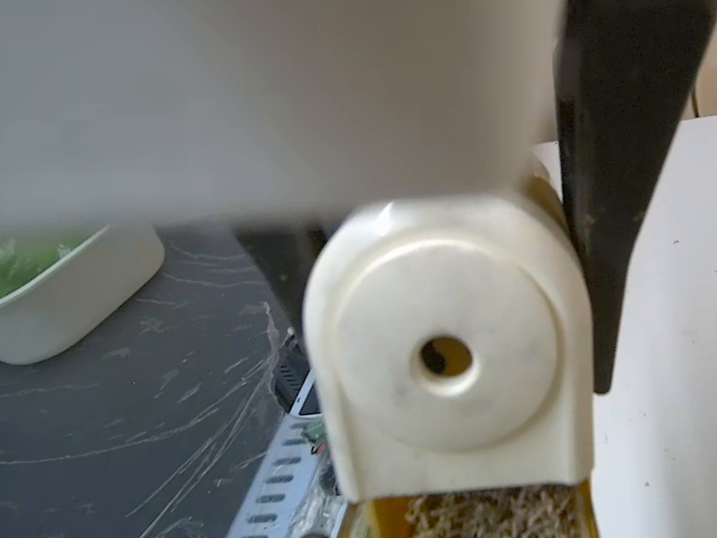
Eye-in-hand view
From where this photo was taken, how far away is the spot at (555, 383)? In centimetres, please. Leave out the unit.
7.9
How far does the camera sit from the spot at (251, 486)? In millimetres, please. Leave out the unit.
362
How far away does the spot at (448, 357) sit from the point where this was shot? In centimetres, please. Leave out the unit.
8.1
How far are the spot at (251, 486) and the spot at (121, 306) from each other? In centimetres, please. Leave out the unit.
28.7
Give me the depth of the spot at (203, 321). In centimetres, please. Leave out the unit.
52.0
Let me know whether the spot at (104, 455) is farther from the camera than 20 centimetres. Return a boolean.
true
